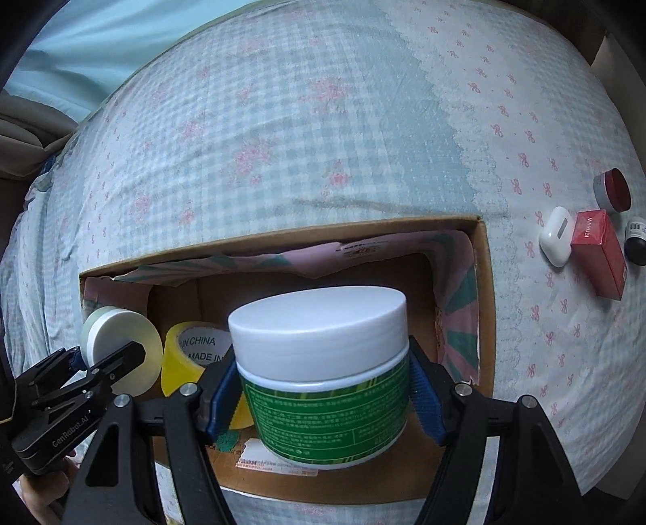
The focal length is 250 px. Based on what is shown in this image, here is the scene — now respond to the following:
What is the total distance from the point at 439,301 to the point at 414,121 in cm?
16.5

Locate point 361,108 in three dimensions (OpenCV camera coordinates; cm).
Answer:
(3.7, -16.2, 19.7)

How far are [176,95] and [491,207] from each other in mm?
428

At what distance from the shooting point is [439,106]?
182mm

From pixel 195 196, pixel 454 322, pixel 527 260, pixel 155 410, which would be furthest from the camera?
pixel 195 196

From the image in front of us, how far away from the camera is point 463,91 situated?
0.175 m

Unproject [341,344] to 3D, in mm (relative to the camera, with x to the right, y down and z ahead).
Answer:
(5, 19, 67)

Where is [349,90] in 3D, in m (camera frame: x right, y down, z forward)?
(0.026, -0.189, 0.199)

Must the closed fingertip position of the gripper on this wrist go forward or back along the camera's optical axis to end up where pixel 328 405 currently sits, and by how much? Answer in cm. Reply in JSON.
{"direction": "back", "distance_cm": 6.2}

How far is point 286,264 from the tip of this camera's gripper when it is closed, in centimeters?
5.3

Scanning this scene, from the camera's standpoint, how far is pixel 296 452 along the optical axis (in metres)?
0.071

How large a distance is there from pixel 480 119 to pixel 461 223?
0.180m

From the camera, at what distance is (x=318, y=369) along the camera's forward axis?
66mm

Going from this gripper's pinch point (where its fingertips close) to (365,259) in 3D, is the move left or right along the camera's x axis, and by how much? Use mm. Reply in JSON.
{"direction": "right", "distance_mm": 29}

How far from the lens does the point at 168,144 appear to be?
0.242 meters

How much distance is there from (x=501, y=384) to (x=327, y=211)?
0.769 ft

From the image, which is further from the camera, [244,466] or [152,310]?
[152,310]

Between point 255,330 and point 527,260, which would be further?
point 527,260

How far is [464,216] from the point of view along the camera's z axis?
3.75 inches

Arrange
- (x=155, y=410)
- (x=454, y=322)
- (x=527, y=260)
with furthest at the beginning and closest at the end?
(x=527, y=260) > (x=454, y=322) > (x=155, y=410)

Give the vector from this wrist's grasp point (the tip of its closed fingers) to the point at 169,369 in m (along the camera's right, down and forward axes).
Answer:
(-0.109, 0.030, 0.011)

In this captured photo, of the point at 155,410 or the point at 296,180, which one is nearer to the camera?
the point at 155,410

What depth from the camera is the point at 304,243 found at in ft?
0.374

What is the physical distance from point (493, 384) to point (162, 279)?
9.72 inches

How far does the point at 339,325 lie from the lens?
0.223ft

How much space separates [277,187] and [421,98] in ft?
0.566

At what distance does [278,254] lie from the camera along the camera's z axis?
123 millimetres
